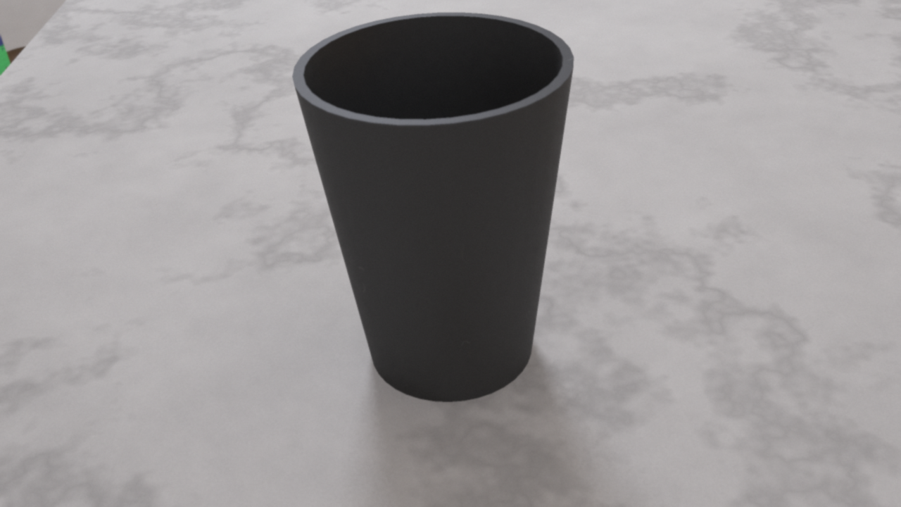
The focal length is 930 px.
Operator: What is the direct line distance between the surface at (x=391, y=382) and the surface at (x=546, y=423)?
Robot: 0.051m
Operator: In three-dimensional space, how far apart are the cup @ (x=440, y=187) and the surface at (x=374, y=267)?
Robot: 0.038m
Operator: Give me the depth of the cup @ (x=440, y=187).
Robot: 0.234m
